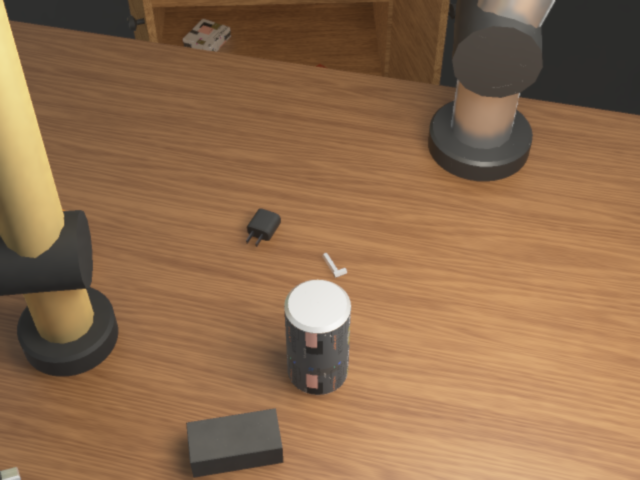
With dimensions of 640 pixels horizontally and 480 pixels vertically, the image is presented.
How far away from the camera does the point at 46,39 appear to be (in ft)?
4.55

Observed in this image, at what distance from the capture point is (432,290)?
107.2cm

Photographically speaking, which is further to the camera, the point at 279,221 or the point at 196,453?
the point at 279,221

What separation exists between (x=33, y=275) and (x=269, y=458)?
0.959 feet

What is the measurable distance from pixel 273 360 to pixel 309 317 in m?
0.13

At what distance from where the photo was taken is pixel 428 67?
175.6 centimetres

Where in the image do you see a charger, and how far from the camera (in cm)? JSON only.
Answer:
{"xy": [263, 225], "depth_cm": 111.2}

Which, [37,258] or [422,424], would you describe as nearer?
[37,258]

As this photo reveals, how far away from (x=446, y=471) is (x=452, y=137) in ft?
1.50

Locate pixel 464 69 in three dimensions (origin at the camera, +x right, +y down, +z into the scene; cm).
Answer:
(16.8, -19.8, 106.8)

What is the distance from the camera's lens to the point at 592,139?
48.85 inches

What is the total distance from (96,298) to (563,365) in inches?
20.47

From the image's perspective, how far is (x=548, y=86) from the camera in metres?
2.49

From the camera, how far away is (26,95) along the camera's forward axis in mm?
779

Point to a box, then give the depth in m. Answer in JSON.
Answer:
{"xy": [234, 442], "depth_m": 0.906}

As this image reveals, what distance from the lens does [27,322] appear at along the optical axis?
999 millimetres

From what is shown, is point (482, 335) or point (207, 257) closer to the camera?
point (482, 335)

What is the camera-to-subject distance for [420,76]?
1.82m

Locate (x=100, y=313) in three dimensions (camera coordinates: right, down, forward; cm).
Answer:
(-24.1, 8.1, 100.7)
